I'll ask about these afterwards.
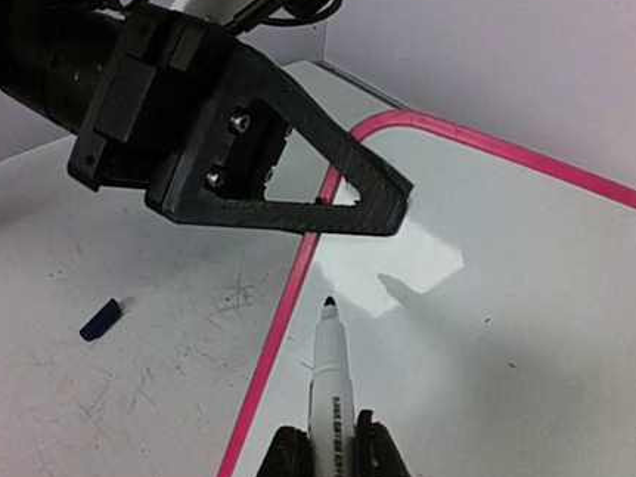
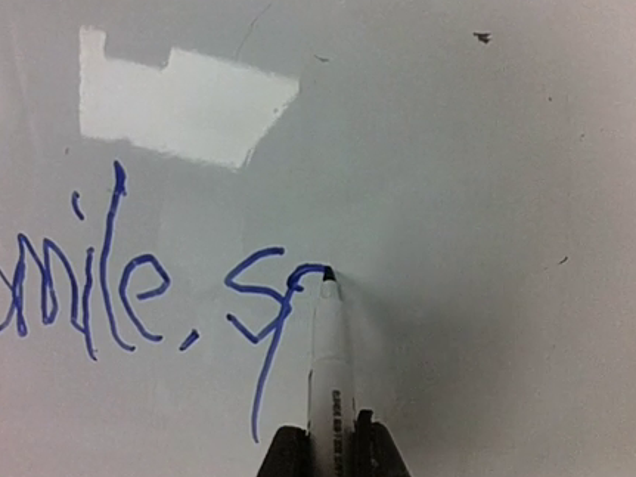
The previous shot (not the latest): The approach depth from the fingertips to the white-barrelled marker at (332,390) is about 1 cm.
